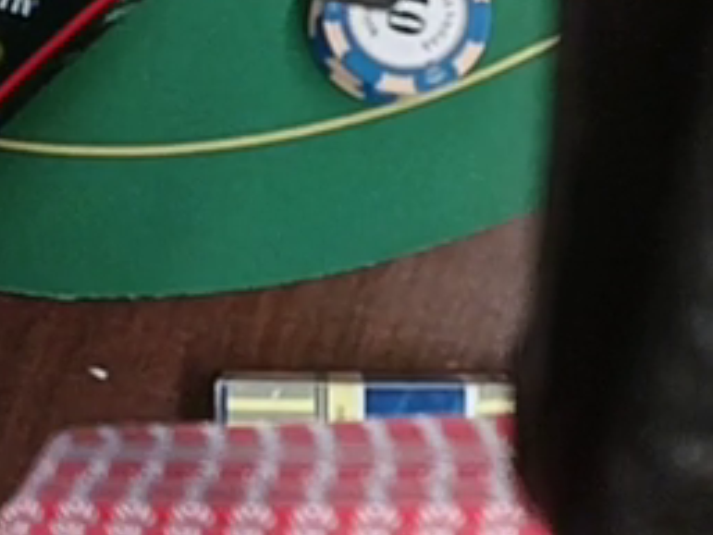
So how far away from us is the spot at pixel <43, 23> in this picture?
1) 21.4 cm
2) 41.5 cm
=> 1
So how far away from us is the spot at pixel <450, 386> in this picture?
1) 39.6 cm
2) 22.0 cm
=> 2
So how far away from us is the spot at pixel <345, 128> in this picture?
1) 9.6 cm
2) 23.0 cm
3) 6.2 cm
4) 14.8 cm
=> 2
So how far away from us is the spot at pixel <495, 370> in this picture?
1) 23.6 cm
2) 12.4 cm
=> 1
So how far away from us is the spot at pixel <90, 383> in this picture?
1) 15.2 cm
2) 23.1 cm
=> 2
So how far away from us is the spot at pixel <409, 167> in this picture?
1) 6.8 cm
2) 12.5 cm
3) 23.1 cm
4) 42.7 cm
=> 3
